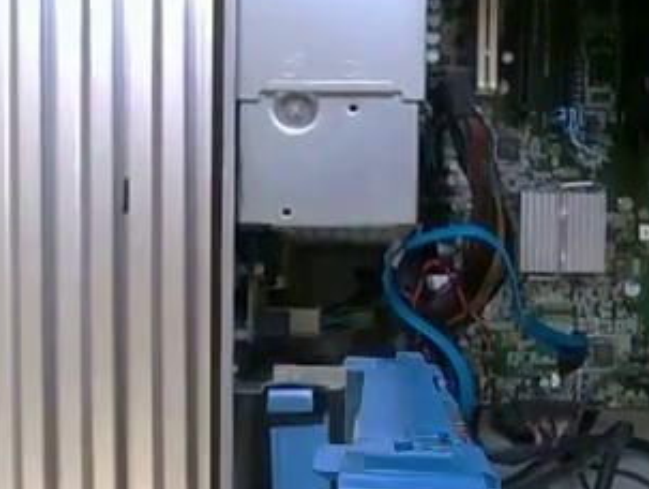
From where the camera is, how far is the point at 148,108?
47.1 cm

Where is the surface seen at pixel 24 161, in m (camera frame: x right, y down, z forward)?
(-0.163, -0.044, 0.467)

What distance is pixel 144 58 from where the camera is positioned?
47.3 cm

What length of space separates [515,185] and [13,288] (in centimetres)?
27.4

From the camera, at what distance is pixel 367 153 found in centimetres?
30.0

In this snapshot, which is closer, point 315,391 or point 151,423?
point 315,391

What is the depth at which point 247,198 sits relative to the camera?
0.300 m

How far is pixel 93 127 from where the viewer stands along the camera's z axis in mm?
470

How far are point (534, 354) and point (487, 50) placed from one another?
0.157 meters

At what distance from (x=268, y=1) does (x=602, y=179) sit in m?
0.222

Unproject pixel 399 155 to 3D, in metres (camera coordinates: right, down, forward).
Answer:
(0.026, -0.030, 0.300)

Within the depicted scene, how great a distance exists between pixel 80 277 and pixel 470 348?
8.37 inches

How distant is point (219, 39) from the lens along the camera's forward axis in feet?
0.989

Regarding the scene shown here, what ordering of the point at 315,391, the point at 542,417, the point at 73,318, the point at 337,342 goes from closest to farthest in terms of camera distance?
the point at 315,391 < the point at 337,342 < the point at 542,417 < the point at 73,318

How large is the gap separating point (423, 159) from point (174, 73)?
0.148 metres

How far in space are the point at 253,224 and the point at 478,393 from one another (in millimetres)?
188

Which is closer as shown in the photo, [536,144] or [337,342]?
[337,342]

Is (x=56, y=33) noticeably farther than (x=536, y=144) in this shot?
Yes

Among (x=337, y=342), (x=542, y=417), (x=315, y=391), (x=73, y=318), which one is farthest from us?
(x=73, y=318)

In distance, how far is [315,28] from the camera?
0.989ft

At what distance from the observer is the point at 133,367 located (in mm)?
459

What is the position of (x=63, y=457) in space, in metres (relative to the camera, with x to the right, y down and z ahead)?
(-0.143, 0.116, 0.455)

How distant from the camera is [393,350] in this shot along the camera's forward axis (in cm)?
38.8
